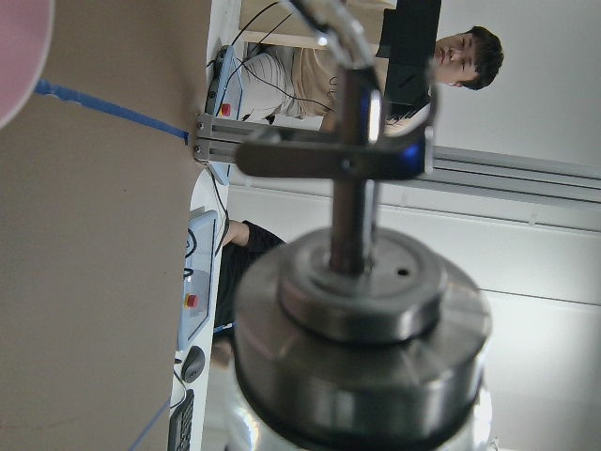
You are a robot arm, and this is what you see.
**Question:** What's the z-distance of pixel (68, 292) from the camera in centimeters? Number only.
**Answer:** 35.9

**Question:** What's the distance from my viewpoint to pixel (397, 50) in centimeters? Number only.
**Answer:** 123.3

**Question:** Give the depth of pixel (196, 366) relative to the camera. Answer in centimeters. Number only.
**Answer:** 112.3

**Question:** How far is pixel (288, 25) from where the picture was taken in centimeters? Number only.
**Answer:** 121.6

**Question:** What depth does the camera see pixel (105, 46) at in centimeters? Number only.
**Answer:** 36.7

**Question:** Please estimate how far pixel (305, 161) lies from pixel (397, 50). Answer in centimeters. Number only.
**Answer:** 121.4

